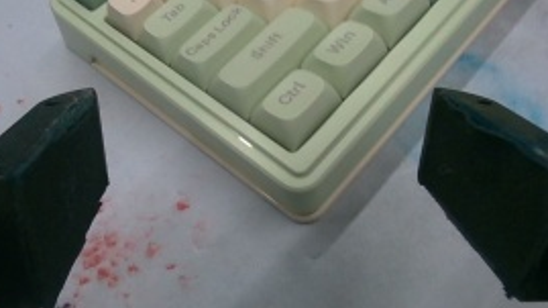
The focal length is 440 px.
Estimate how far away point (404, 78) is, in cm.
13.4
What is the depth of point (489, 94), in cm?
14.6
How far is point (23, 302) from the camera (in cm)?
7.6
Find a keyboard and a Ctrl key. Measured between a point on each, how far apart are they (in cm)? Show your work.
Keyboard: pixel (278, 17), depth ≈ 14.6 cm
Ctrl key: pixel (302, 100), depth ≈ 12.7 cm
Offset in the image plane ≈ 3.0 cm
Depth offset = 14.6 - 12.7 = 1.9 cm
Straight-line distance = √(offset in the image plane² + depth offset²) = √(3.0² + 1.9²) = 3.6 cm
